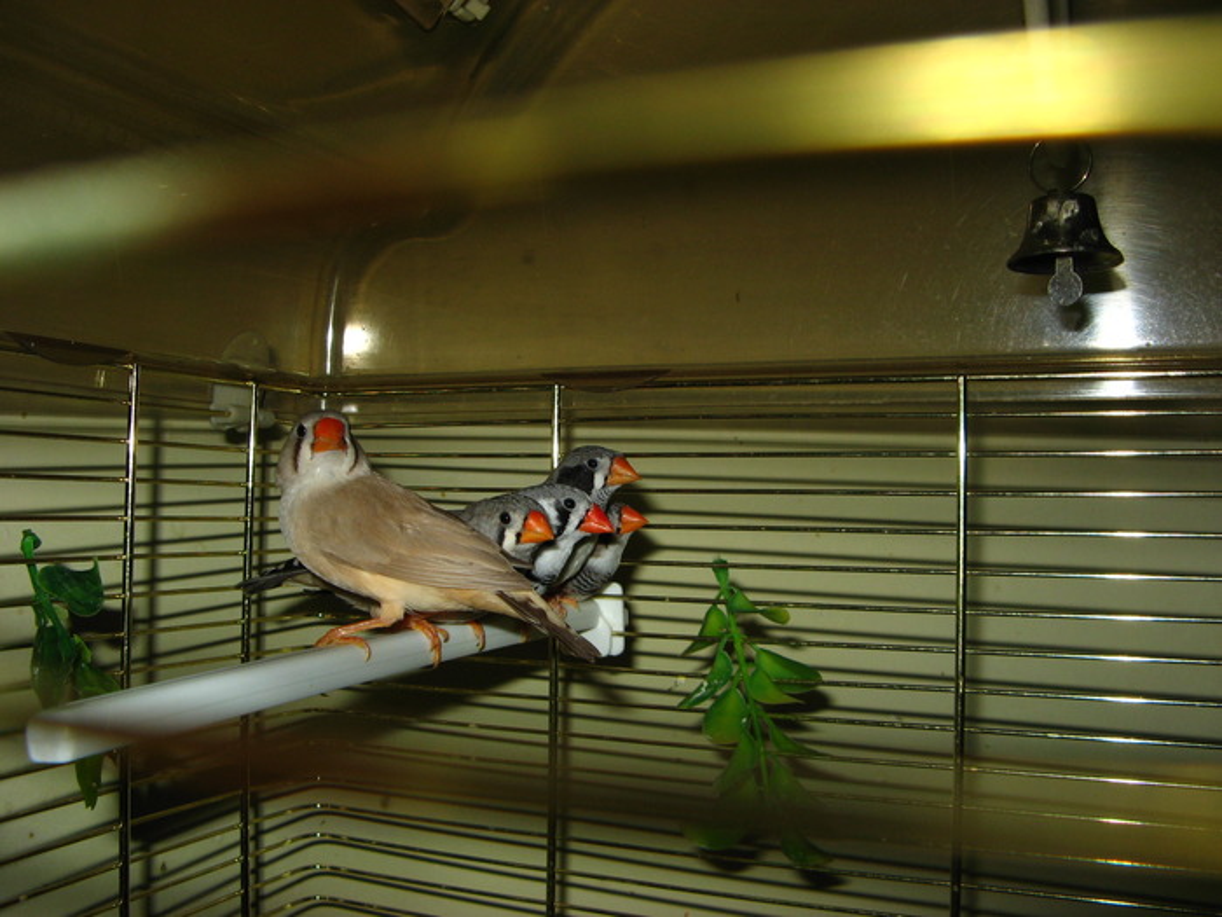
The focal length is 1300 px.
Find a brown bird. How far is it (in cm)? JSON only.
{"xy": [395, 544], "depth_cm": 37.8}
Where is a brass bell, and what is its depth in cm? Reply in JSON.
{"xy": [1064, 224], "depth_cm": 36.6}
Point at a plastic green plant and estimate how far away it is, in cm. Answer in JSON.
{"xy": [749, 730], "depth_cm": 40.3}
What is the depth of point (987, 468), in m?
0.43
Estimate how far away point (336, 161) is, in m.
0.28
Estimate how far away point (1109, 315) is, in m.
0.41
